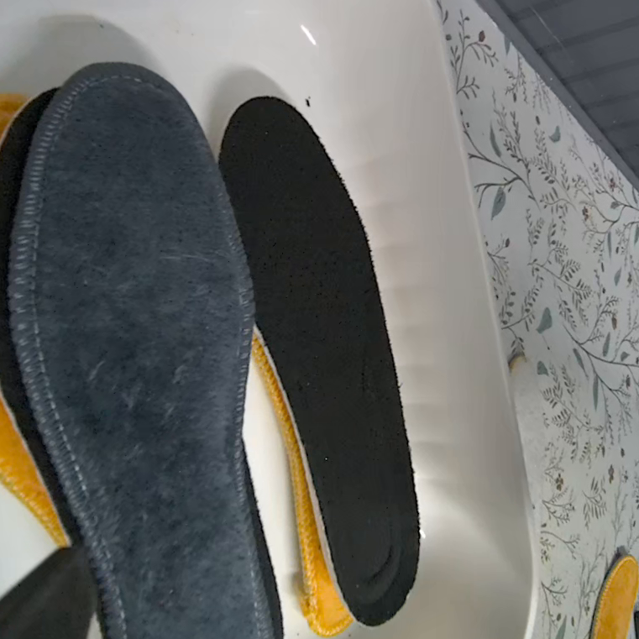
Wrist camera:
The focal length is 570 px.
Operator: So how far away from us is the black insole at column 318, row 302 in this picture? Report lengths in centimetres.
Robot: 26.1 cm.
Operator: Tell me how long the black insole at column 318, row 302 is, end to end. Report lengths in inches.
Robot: 9.2 in.
